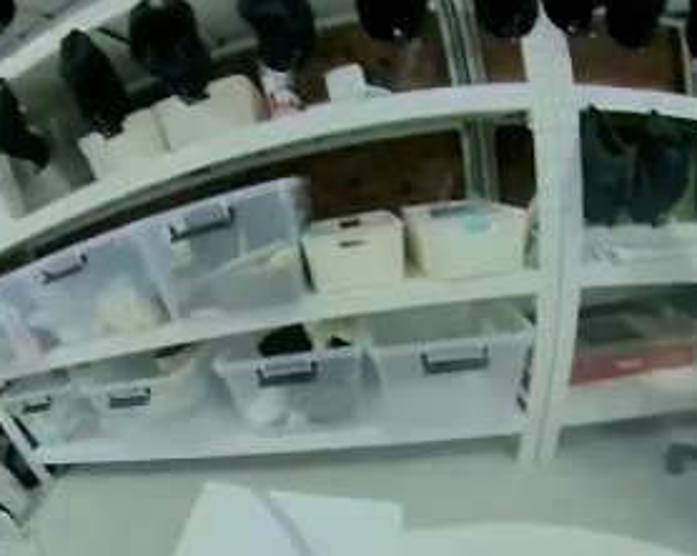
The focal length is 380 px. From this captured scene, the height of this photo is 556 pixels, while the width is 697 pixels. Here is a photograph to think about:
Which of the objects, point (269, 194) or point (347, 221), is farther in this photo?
point (347, 221)

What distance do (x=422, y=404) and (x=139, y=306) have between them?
0.852m

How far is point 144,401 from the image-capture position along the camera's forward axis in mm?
979

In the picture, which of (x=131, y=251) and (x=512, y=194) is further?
(x=512, y=194)

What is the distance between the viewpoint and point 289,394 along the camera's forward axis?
103.3 centimetres

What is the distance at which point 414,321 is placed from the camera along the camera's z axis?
1.117 metres

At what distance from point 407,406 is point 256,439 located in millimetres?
481

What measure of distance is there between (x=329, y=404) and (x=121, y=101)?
96.1cm

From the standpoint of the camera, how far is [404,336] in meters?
1.042

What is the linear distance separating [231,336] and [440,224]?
2.273 ft

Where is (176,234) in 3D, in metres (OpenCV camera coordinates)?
(-0.392, -0.120, 0.857)

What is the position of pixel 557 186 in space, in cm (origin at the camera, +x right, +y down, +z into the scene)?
(48.5, -23.1, 90.6)

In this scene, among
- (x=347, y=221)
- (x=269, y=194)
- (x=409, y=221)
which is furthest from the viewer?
(x=347, y=221)

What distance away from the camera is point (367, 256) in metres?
0.975

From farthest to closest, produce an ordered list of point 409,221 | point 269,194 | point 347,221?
point 347,221, point 409,221, point 269,194

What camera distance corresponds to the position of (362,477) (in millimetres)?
1111

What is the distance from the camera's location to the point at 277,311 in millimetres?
963

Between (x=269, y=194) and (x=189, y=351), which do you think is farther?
(x=189, y=351)

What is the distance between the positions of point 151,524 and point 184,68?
1310 mm

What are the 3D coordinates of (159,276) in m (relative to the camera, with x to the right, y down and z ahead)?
(-0.480, -0.025, 0.918)

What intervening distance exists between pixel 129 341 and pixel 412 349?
2.616 feet

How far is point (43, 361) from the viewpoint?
985mm

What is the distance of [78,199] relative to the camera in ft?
2.903
